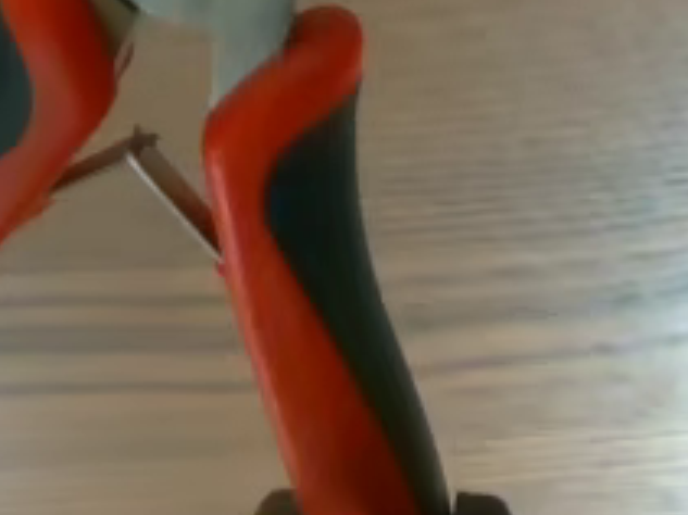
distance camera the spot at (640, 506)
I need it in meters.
Roughly 0.212 m.
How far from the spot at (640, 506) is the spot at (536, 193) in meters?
Roughly 0.073 m.
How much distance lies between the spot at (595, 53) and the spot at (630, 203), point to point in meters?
Roughly 0.028 m.
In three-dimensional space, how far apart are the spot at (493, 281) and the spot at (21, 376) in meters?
Roughly 0.090 m.
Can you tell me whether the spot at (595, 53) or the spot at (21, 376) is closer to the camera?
The spot at (595, 53).
